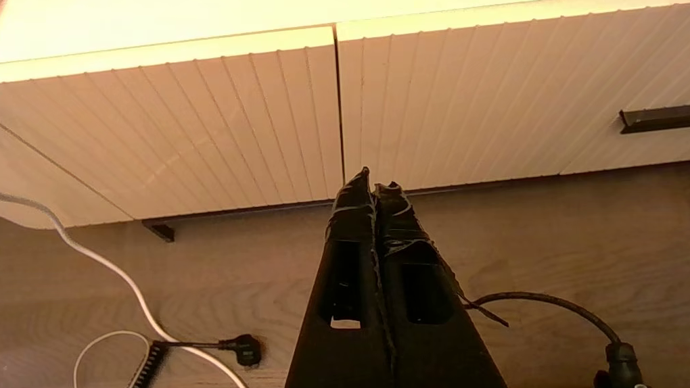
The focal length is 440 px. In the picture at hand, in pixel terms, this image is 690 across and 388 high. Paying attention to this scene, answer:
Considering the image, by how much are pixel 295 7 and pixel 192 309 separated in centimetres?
59.8

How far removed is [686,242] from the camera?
72.5cm

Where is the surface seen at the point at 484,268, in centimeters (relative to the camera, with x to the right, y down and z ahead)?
(22.8, 12.3, 73.5)

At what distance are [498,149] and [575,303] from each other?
1.030 ft

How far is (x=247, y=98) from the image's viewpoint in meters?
0.412

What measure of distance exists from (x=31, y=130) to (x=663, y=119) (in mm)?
665

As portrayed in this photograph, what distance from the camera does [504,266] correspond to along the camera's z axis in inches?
28.84

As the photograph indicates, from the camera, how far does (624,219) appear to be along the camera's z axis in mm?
752

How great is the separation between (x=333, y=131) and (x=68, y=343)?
66.9cm

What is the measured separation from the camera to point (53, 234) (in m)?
0.861

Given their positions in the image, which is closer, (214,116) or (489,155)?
(214,116)

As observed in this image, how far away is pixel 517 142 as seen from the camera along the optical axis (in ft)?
1.830

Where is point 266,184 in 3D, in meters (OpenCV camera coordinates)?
(-0.106, -0.012, 0.588)

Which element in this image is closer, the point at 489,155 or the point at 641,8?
the point at 641,8

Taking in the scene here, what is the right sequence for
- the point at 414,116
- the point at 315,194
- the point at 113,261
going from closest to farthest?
the point at 414,116
the point at 315,194
the point at 113,261

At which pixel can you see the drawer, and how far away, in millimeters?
(503,92), 456 millimeters

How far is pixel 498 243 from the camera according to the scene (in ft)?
2.464

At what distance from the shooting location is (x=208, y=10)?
1.206ft
